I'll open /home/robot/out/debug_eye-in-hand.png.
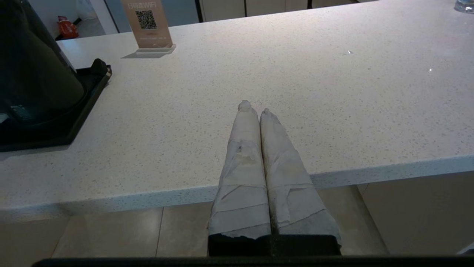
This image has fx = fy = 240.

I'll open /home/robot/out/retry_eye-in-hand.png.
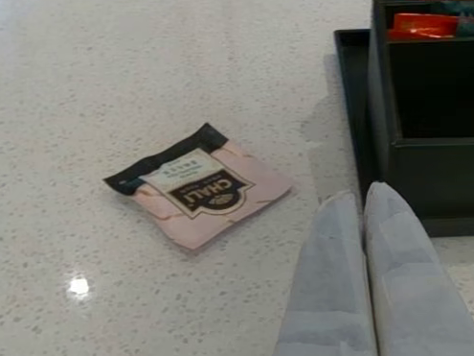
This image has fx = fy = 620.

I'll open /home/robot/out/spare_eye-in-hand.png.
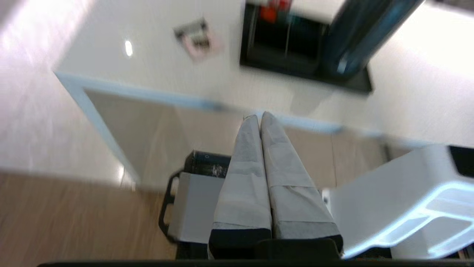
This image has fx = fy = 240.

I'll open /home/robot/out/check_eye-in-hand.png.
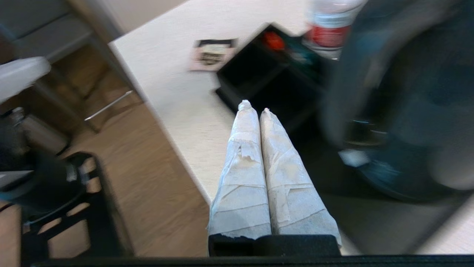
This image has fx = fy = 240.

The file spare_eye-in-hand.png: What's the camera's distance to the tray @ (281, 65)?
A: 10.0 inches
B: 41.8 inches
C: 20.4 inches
C
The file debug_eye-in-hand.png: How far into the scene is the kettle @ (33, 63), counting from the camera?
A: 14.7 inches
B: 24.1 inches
A
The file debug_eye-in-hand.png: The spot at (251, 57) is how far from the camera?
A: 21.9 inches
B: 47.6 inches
A
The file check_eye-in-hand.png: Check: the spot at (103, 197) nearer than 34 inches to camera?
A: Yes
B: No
A
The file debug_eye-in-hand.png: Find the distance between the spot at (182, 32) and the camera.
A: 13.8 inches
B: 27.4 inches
B
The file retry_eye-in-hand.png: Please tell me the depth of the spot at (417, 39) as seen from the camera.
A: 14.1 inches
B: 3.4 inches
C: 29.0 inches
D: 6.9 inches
A
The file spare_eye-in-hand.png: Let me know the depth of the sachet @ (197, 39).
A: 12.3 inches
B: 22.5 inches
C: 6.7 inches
B
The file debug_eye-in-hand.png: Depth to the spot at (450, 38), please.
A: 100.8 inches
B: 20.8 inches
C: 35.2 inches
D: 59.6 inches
B
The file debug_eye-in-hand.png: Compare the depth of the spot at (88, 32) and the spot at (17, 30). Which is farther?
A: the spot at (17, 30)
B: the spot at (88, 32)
B
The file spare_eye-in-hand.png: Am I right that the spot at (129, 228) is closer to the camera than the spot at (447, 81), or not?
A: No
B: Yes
A
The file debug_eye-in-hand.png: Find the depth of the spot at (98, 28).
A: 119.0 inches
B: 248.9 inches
A
